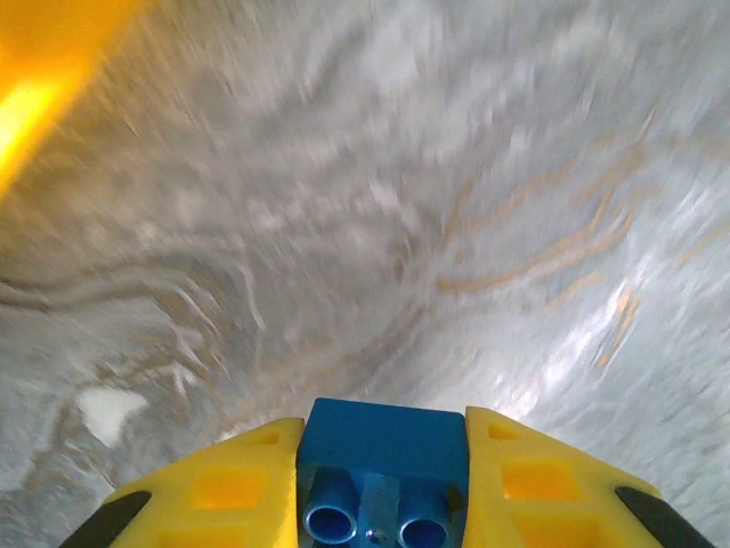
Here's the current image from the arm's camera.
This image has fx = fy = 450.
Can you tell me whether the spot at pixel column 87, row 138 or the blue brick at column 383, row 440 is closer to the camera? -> blue brick at column 383, row 440
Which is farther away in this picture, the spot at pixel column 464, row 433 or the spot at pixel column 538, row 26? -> spot at pixel column 538, row 26
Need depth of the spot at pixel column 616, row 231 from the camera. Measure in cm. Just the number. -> 11.5
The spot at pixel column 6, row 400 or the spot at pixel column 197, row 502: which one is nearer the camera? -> spot at pixel column 197, row 502
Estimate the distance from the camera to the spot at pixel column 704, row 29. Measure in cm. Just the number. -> 10.4
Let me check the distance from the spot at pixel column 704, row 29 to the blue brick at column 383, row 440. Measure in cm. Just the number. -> 11.8
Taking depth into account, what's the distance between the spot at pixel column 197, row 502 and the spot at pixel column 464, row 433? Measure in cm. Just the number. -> 4.5
